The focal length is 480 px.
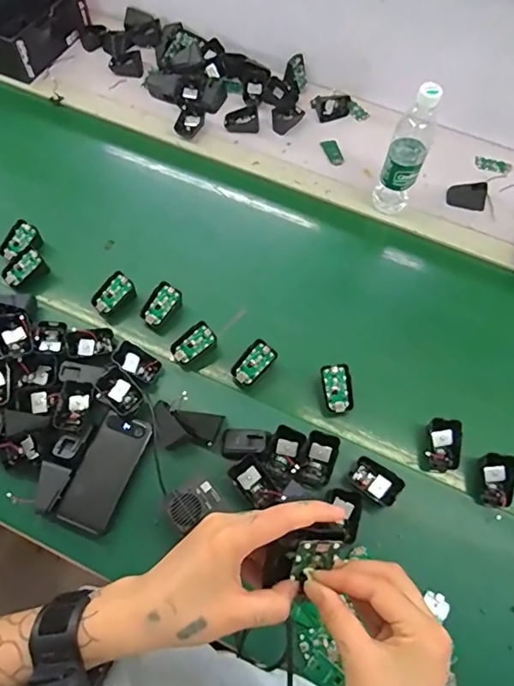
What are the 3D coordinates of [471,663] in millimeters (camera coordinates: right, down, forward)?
(260, 387, 580)

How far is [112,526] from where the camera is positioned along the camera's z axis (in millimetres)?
645

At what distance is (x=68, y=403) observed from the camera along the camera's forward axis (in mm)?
673

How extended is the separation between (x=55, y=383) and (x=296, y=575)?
472 millimetres

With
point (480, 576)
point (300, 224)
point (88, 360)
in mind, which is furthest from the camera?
point (300, 224)

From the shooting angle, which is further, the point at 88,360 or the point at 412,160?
the point at 412,160

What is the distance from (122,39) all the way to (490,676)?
1.31 m

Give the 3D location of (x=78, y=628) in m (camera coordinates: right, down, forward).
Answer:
(-0.119, 0.191, 0.321)

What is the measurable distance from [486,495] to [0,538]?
125.2cm

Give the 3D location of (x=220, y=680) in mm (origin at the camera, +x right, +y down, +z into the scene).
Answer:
(-31, 289, 411)

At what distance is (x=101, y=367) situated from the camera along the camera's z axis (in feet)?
2.33

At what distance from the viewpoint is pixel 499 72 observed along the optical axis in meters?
0.95

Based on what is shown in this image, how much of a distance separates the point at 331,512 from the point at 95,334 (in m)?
0.51

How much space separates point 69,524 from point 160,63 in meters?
0.92

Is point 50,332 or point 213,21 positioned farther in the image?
point 213,21

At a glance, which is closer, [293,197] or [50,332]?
[50,332]

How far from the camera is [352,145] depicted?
37.63 inches

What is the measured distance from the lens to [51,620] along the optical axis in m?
0.33

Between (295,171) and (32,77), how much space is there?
1.962 feet

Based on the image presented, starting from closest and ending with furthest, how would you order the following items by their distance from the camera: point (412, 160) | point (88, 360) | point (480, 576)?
point (480, 576)
point (88, 360)
point (412, 160)

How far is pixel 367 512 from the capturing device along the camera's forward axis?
0.66 meters

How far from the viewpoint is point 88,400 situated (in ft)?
2.22

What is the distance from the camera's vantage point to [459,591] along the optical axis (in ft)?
2.00
